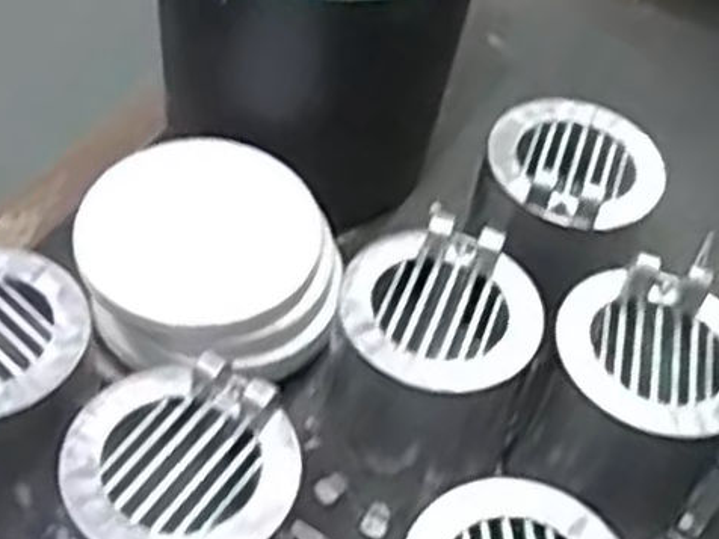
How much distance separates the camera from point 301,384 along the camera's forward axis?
56.2 cm

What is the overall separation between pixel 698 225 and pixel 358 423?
310mm

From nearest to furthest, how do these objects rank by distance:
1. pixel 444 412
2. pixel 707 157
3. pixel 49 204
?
pixel 444 412
pixel 49 204
pixel 707 157

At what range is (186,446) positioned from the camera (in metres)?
0.41

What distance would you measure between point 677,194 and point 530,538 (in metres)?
0.36

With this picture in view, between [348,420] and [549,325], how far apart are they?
0.10m

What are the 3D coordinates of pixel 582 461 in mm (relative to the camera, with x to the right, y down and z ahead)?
(102, 88, 503)

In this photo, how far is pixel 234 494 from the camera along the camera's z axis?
402 mm

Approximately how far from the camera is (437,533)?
395 millimetres

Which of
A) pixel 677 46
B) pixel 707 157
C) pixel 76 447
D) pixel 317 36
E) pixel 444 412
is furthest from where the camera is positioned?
pixel 677 46

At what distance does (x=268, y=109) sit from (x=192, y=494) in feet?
0.81

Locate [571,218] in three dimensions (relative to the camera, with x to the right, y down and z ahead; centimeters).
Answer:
(10.0, -2.4, 51.6)

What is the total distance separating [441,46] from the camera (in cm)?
59.8

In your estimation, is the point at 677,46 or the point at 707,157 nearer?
the point at 707,157

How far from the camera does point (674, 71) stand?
0.79 metres

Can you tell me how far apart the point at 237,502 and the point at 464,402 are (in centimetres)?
11.2

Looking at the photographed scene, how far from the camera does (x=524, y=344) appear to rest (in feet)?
1.53

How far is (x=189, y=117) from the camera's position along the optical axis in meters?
0.61

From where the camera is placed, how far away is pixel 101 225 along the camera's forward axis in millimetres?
542

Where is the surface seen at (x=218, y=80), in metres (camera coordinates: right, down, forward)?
(-0.076, -0.102, 0.582)

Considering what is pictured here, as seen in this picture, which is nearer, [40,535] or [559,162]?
[40,535]

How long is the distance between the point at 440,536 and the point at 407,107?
29.3 centimetres

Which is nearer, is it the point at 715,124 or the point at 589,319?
the point at 589,319
